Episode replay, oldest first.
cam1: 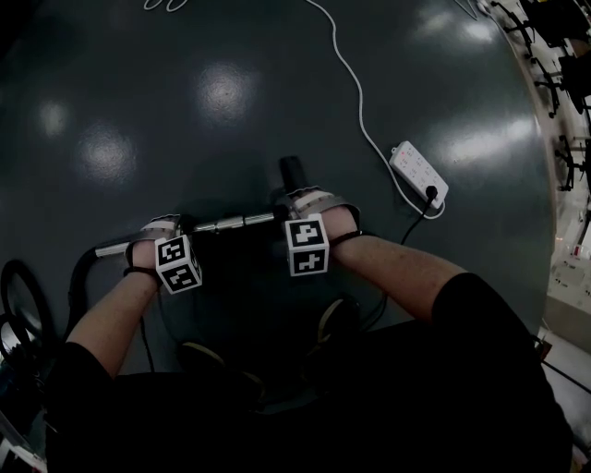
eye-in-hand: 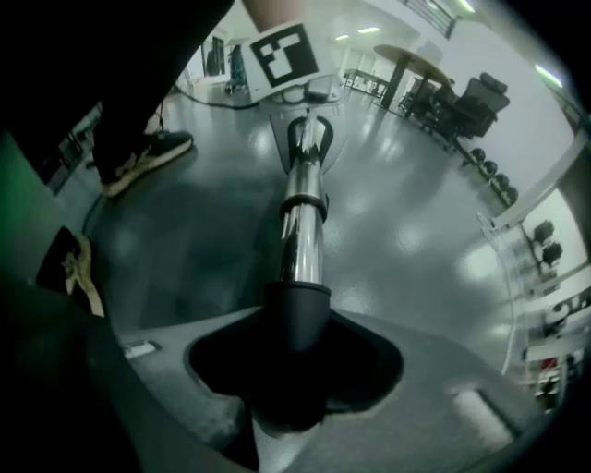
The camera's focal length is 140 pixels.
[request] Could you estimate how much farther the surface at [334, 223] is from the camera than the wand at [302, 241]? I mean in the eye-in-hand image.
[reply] about 0.104 metres
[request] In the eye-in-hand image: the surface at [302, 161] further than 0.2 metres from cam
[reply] no
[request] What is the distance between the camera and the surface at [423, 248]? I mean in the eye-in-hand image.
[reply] about 0.205 metres
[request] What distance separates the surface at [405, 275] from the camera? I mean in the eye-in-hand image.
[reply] about 0.180 metres
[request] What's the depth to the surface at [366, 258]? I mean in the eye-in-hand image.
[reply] about 0.190 metres
